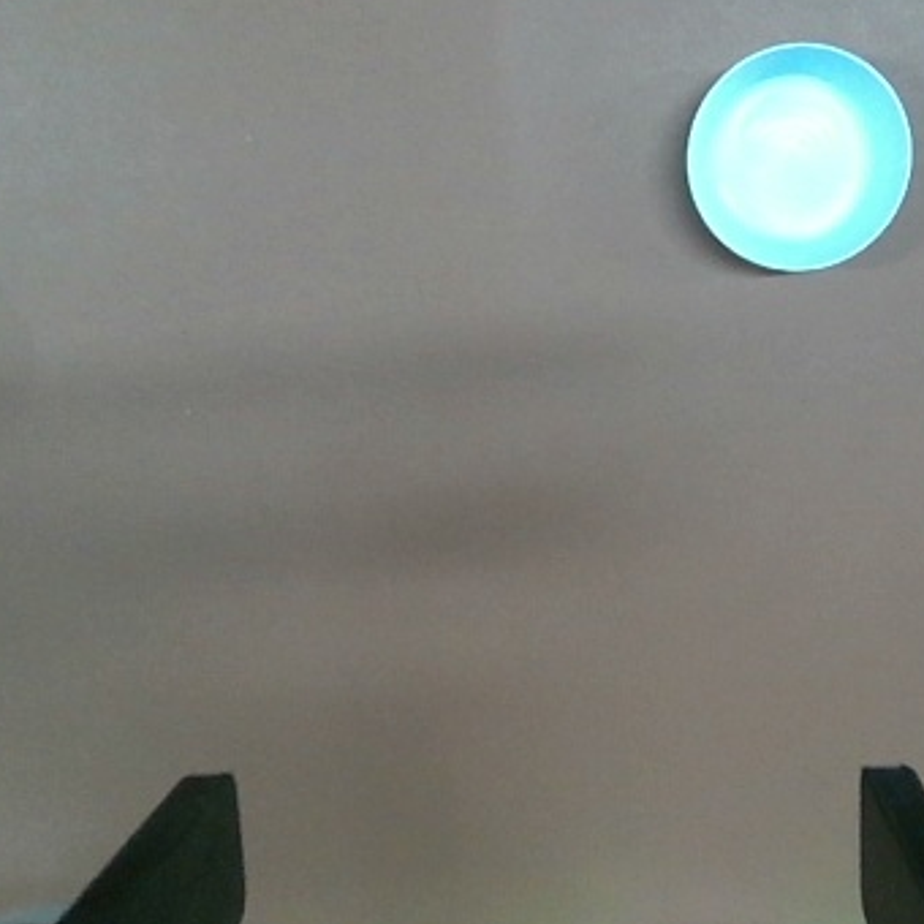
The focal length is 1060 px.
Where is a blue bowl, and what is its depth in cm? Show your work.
Location: (800, 156)
Endpoints: (798, 44), (798, 273)
Size in pixels = 273 - 44 = 229 px
Actual size ≈ 12.5 cm
Distance from the camera = focal length · actual size / size in pixels = 1060 · 12.5 / 229 = 57.9 cm
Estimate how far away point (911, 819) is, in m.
0.129
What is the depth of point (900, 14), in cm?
59.0
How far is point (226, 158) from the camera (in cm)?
62.4
